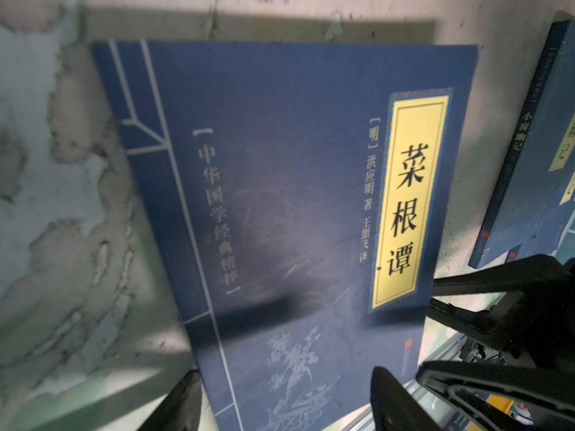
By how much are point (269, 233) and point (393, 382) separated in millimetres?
63

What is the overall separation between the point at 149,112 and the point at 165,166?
0.01 metres

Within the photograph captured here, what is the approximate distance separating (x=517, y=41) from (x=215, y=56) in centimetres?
19.3

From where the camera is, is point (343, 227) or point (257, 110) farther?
point (343, 227)

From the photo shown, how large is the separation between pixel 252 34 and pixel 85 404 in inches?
4.53

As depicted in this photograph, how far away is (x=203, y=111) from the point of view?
6.5 centimetres

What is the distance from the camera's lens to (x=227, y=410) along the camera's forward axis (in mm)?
97

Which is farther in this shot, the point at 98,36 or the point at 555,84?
the point at 555,84

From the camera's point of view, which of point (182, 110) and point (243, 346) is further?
point (243, 346)

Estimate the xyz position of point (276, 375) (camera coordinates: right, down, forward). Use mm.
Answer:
(-5, 65, 103)

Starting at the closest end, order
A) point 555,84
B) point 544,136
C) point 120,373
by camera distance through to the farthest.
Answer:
point 120,373 → point 555,84 → point 544,136

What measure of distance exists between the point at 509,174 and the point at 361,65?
0.21m

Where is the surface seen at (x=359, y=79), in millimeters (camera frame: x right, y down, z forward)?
(23, -40, 83)

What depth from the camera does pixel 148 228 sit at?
0.07m

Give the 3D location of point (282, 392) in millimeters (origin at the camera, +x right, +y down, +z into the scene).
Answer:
(-2, 76, 108)

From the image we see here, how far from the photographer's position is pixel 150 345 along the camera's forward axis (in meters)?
0.08

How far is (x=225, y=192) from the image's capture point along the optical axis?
0.239 ft

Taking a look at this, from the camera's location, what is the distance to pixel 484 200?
0.714ft

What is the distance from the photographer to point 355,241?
0.332 ft

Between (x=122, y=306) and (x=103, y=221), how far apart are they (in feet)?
0.08

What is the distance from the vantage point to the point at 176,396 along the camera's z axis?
6.7 centimetres

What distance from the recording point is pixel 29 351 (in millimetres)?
62

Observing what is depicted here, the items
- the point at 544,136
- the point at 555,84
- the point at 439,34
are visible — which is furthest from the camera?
the point at 544,136
